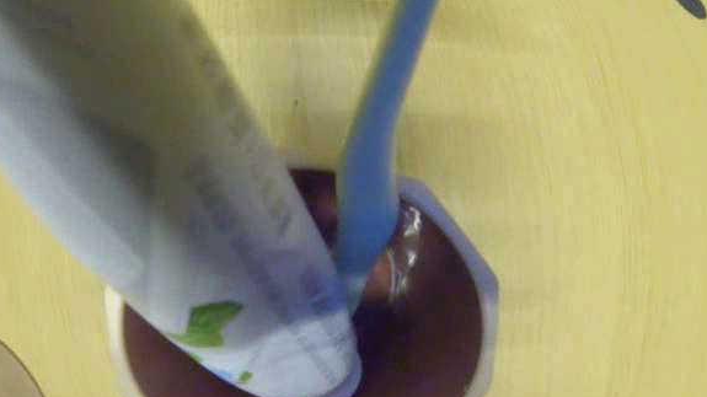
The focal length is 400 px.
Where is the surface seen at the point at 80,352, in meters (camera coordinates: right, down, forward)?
(-0.142, 0.092, 0.156)

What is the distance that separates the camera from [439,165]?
17.7 centimetres

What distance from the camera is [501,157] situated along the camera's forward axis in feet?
0.588

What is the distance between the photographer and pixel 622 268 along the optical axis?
180 millimetres

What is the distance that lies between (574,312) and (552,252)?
1.61 inches

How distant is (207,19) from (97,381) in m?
0.227

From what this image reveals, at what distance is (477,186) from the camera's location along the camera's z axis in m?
0.178

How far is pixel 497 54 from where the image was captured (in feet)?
0.602

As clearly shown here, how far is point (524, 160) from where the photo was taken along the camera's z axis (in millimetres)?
180

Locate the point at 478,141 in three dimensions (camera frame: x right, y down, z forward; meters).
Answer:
(0.060, -0.030, 0.179)

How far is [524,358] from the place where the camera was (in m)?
0.174

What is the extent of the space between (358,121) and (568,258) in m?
0.130

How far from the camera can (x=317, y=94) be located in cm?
17.6

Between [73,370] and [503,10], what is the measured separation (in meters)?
0.327
